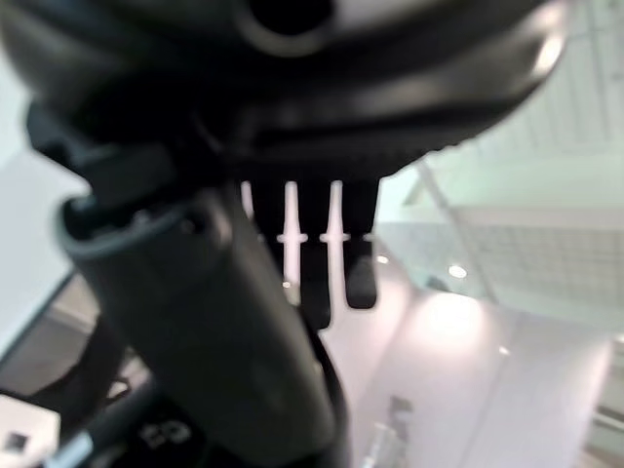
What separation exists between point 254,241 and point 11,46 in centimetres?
5.1

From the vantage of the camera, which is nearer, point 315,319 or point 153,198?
point 153,198

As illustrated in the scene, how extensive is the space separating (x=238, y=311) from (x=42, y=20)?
0.183 ft

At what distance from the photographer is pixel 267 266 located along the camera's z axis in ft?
0.213

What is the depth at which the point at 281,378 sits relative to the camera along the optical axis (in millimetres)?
70

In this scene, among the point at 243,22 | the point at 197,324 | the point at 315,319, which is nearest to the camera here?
the point at 243,22

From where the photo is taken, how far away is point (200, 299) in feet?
0.199

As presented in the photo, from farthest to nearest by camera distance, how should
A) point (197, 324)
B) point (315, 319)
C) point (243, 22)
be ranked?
point (315, 319)
point (197, 324)
point (243, 22)

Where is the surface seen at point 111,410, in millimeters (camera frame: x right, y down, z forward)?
(-59, 49, 87)

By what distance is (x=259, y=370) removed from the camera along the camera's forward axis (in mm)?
68

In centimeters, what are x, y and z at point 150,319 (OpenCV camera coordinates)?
(-3.4, 1.6, 6.2)

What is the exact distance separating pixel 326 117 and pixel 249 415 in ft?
0.232

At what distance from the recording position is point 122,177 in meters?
0.057

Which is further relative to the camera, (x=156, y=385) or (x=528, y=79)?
(x=156, y=385)

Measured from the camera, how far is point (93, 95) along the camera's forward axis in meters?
0.050

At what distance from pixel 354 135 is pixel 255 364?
54mm

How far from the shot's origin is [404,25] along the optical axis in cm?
4.5

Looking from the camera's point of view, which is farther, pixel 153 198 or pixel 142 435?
pixel 142 435

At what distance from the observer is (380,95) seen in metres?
0.053

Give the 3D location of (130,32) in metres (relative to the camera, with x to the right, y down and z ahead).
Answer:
(-0.026, -0.030, 0.041)

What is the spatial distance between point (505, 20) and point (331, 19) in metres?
0.027

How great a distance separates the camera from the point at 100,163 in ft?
0.184

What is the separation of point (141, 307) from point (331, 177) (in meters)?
0.052
